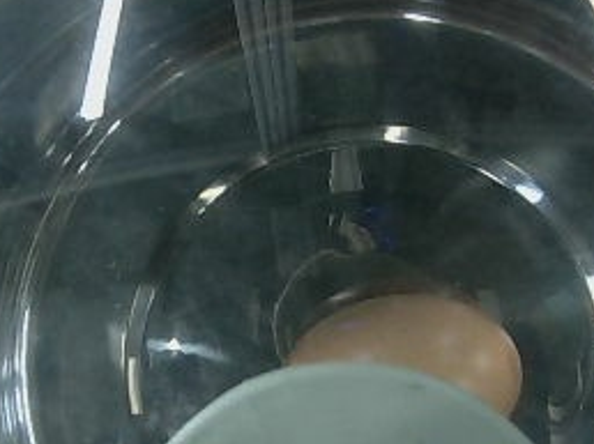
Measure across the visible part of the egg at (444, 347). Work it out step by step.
True size: about 5.3 cm
Edge pixels: (322, 319), (522, 366)
Size in pixels = sqrt((522 - 322)^2 + (366 - 319)^2) = 205 px
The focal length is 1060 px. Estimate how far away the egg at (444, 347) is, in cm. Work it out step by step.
Distance = focal length * true size / size in pixels = 1060 * 5.3 / 205 = 27.4 cm
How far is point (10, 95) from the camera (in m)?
0.23
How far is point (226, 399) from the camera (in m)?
0.17
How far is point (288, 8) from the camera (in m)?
0.24
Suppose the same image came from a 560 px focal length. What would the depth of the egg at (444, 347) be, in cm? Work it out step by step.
Distance = focal length * true size / size in pixels = 560 * 5.3 / 205 = 14.5 cm
